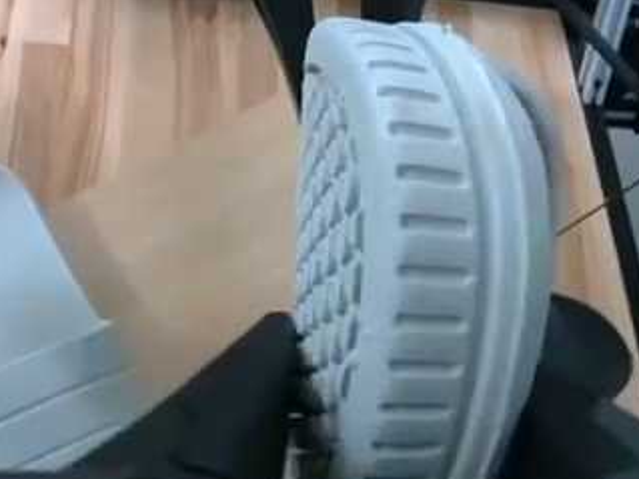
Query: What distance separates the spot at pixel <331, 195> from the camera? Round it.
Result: In camera coordinates, the spot at pixel <331, 195> has a depth of 9 cm.
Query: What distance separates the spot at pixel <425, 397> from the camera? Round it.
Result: In camera coordinates, the spot at pixel <425, 397> has a depth of 7 cm.
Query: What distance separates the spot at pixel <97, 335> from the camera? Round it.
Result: In camera coordinates, the spot at pixel <97, 335> has a depth of 33 cm.
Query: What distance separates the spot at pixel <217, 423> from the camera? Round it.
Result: In camera coordinates, the spot at pixel <217, 423> has a depth of 7 cm.
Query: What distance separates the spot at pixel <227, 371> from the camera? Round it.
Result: In camera coordinates, the spot at pixel <227, 371> has a depth of 8 cm.
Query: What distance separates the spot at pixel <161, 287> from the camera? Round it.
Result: In camera coordinates, the spot at pixel <161, 287> has a depth of 41 cm.
